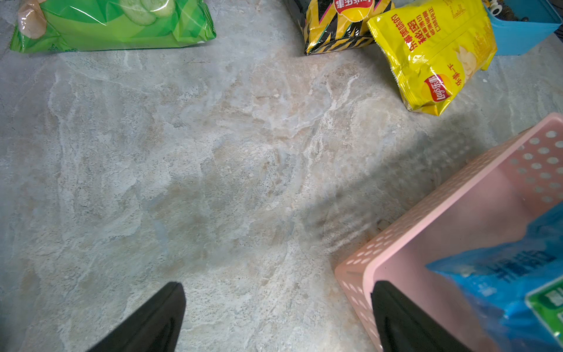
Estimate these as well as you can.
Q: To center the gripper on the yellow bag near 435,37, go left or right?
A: Looks like right.
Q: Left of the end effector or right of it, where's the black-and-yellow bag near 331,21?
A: Right, I think.
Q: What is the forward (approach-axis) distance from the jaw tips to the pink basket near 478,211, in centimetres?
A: Around 16.0 cm forward.
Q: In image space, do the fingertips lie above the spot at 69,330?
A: Yes.
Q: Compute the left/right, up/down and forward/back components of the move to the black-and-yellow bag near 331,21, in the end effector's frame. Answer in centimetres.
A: Go 7.7 cm to the right, 15.0 cm up and 28.7 cm forward.
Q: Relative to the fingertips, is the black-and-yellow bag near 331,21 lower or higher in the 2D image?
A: In the 2D image, the black-and-yellow bag near 331,21 appears higher than the fingertips.
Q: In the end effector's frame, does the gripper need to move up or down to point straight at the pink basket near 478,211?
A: In the end effector's frame, the vertical direction toward the pink basket near 478,211 is down.
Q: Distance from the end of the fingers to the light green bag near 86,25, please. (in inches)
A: Around 12.7 in, I'd say.
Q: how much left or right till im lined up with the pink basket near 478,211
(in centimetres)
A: It comes to 27.4 cm to the right.
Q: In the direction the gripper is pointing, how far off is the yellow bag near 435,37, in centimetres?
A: Approximately 27.4 cm.
